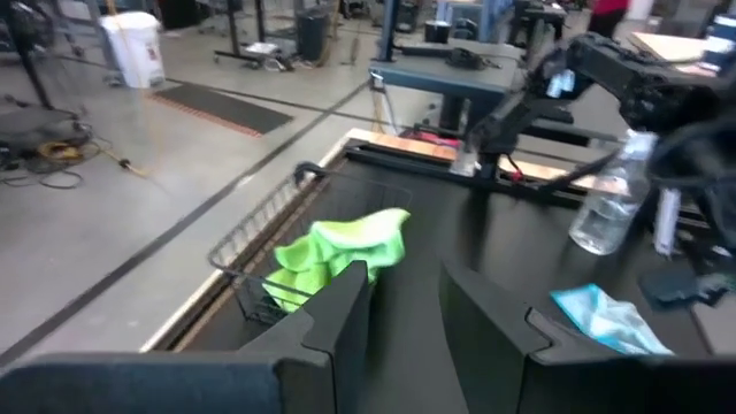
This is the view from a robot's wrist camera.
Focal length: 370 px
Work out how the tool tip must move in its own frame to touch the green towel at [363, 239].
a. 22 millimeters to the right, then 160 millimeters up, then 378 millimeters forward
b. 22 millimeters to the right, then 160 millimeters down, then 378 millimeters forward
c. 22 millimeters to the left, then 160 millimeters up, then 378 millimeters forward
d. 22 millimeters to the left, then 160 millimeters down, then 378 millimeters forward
d.
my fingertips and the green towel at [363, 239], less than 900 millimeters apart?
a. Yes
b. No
a.
